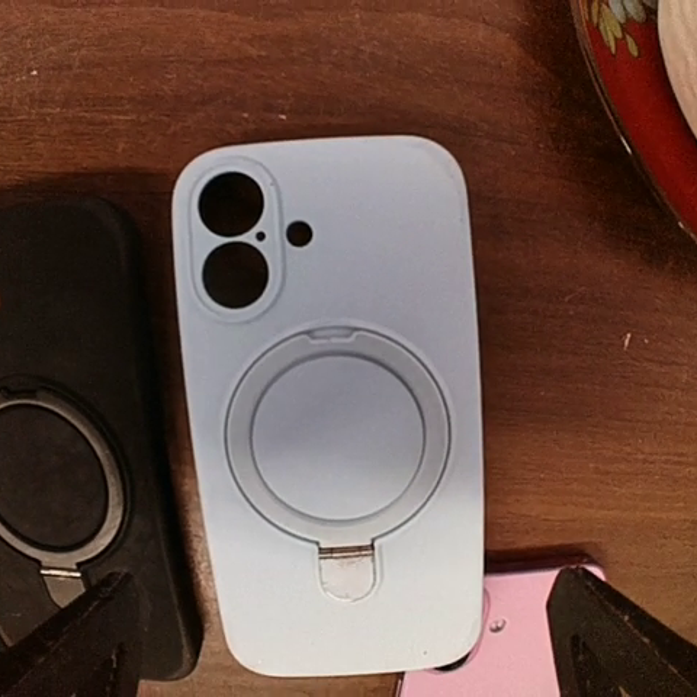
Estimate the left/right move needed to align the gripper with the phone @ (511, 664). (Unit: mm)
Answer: To line the gripper up with the phone @ (511, 664), it needs to move 60 mm right.
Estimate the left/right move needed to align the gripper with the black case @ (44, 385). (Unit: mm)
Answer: To line the gripper up with the black case @ (44, 385), it needs to move 81 mm left.
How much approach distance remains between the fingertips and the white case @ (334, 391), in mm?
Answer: In the gripper's forward direction, the gap from the tips to the white case @ (334, 391) measures 43 mm.
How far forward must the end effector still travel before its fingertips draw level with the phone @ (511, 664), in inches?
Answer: The gripper's remaining advance to be level with the phone @ (511, 664) is 0.9 in.
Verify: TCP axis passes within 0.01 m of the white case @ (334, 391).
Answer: no
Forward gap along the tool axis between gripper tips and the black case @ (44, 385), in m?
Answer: To be level with the black case @ (44, 385), the gripper must still advance 0.039 m.
